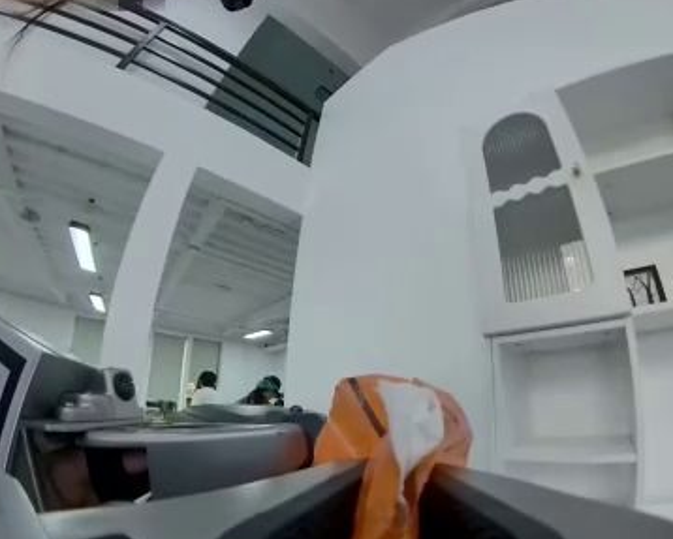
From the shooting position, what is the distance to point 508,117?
26.27 inches

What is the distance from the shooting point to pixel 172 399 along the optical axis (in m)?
5.234

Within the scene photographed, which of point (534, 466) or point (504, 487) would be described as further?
point (534, 466)

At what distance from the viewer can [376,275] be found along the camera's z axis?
125.4 centimetres

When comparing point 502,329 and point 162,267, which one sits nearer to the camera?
point 502,329

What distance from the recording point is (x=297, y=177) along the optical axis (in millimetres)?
2210

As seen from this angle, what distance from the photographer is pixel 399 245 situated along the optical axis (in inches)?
47.35

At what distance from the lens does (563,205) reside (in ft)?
1.568

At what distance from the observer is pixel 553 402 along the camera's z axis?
516 mm

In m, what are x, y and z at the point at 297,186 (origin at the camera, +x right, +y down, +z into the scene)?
(-0.298, -0.621, 2.187)

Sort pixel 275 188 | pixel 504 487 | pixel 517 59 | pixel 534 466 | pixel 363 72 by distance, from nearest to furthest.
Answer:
1. pixel 504 487
2. pixel 534 466
3. pixel 517 59
4. pixel 275 188
5. pixel 363 72

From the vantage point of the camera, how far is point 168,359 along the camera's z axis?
17.952 ft

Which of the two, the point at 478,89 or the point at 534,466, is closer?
the point at 534,466

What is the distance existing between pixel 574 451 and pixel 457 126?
1.308m

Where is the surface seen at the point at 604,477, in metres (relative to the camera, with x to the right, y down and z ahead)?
(0.559, 0.443, 0.332)

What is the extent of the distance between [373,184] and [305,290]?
0.718 metres

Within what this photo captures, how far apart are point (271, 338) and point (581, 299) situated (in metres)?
5.707

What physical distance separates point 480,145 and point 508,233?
309mm

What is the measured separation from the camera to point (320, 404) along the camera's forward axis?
1.276m

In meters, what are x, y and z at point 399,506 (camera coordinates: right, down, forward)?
(0.019, 0.085, 0.079)

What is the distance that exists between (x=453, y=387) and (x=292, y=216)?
5.650ft

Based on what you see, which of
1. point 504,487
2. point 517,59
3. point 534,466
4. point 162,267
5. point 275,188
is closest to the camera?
point 504,487

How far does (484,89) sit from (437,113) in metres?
0.264
